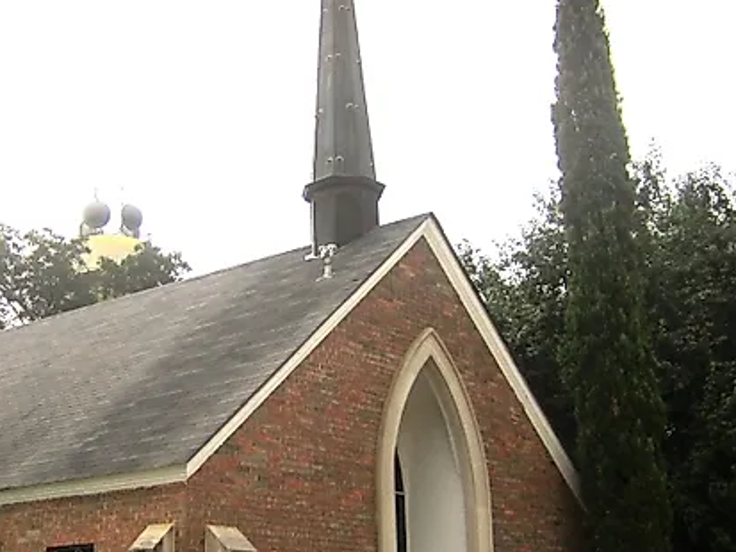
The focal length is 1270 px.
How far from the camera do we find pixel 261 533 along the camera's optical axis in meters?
15.2

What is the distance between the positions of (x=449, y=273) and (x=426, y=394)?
1.89 metres

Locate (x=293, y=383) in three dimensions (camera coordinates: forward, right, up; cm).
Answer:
(1622, -96, -139)

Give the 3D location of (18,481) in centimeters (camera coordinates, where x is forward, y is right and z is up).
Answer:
(1642, -464, -273)

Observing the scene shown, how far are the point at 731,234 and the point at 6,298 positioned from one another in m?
27.4

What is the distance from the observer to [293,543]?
614 inches

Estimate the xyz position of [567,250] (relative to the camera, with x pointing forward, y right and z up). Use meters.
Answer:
(21.72, 3.33, 0.41)

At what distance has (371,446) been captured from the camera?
57.0 feet

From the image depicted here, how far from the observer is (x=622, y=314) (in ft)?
68.4

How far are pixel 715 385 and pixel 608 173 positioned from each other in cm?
450

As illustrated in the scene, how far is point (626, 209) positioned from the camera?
21484mm

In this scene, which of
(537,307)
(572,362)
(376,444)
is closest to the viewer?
(376,444)

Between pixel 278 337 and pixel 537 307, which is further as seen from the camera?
pixel 537 307

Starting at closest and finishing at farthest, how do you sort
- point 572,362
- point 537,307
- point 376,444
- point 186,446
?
1. point 186,446
2. point 376,444
3. point 572,362
4. point 537,307

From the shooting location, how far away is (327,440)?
653 inches

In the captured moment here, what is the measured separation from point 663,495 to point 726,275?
210 inches

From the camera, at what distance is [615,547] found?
20090 mm

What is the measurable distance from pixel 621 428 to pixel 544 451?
128 cm

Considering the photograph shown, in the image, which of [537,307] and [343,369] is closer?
[343,369]

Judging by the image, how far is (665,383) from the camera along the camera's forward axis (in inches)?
928

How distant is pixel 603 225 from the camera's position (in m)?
21.2

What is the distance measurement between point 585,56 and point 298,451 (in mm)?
9818

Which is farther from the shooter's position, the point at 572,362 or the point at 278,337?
the point at 572,362
